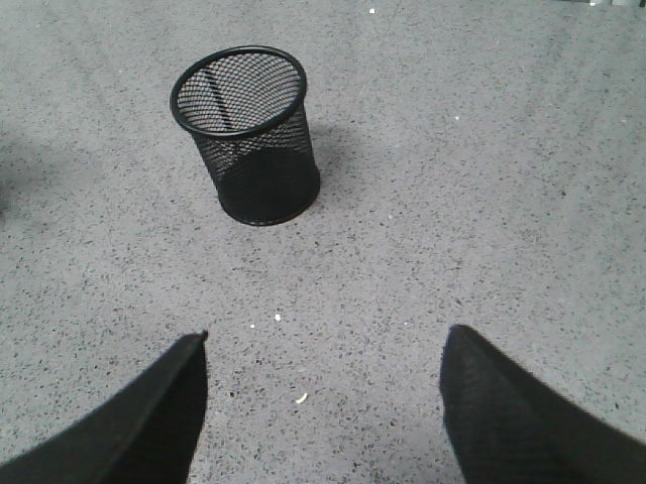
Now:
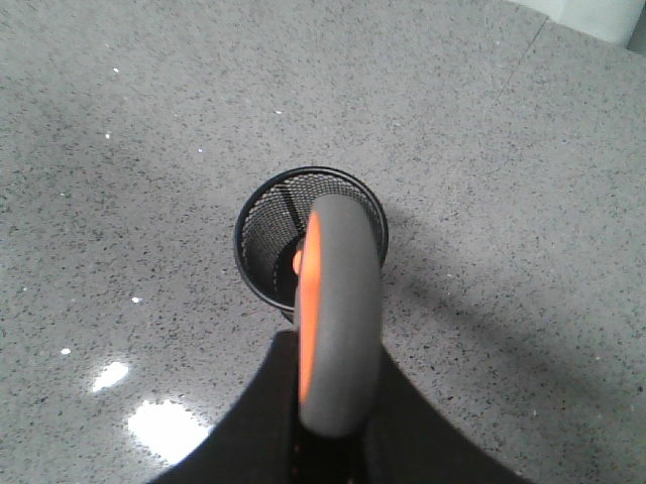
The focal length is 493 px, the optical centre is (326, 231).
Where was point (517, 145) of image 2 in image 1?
[407, 64]
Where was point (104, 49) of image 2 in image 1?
[36, 76]
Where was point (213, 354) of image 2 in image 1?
[171, 265]
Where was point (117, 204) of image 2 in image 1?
[59, 176]
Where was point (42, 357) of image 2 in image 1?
out of view
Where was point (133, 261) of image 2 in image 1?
[80, 214]
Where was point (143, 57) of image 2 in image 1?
[73, 74]
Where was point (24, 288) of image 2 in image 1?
out of view
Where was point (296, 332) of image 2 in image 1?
on the gripper
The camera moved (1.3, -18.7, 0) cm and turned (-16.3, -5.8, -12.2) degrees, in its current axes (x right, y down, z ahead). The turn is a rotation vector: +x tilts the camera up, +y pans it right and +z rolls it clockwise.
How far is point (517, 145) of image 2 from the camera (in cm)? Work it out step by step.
Match in image 1: (407, 64)
Lens distortion: small
Without the rotation = (407, 64) rotated by (16.3, 5.8, 12.2) degrees = (533, -89)
Disparity in y = -89 - 145 = -234 px
Pixels from centre = -89 - 231 = -320 px
Depth = (focal length × move down - pixels from centre × move ahead) / disparity = (493 × (-18.7) - (-320) × 0) / (-234) = (-9219.1 - 0) / (-234) = -9219.1 / (-234) = 39.4 cm
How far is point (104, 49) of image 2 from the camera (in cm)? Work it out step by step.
Match in image 1: (36, 76)
Lens distortion: small
Without the rotation = (36, 76) rotated by (16.3, 5.8, 12.2) degrees = (118, -147)
Disparity in y = -147 - 49 = -196 px
Pixels from centre = -147 - 231 = -378 px
Depth = (focal length × move down - pixels from centre × move ahead) / disparity = (493 × (-18.7) - (-378) × 0) / (-196) = (-9219.1 - 0) / (-196) = -9219.1 / (-196) = 47.0 cm
